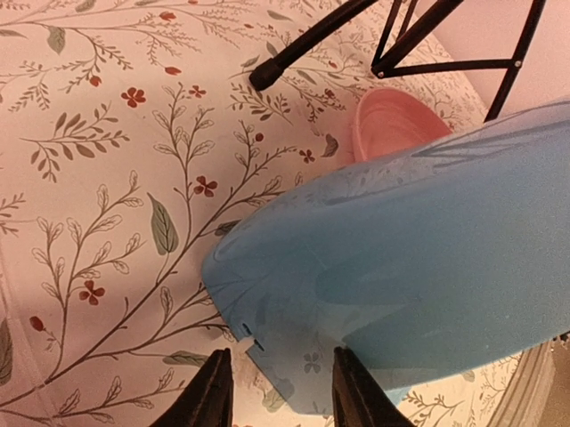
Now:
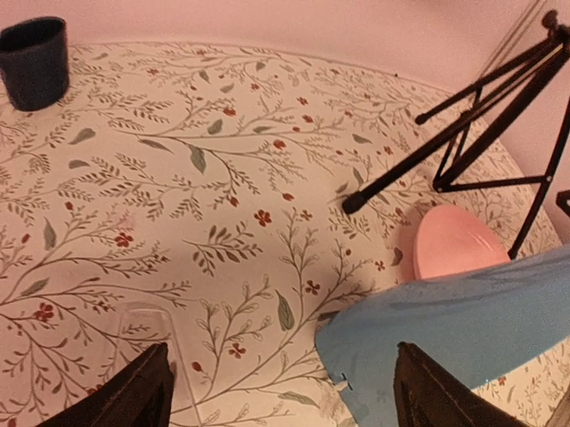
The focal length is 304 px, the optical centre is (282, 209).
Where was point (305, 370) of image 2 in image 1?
[202, 315]
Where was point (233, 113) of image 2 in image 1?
out of view
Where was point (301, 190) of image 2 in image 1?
[192, 63]
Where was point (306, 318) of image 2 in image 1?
[197, 232]
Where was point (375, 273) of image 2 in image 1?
[301, 166]
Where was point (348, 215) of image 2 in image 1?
[259, 92]
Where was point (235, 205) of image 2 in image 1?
[96, 84]
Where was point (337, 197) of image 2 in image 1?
[243, 71]
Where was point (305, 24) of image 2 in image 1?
out of view
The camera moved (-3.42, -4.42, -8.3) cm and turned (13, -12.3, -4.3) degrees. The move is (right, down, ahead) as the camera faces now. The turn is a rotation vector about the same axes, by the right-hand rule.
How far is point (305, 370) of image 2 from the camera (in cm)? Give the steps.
In image 1: (202, 315)
Lens distortion: too large to triangulate
Estimated depth ≈ 21.7 cm
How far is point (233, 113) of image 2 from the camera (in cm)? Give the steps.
In image 1: out of view, so can't triangulate
Estimated depth ≈ 35.3 cm
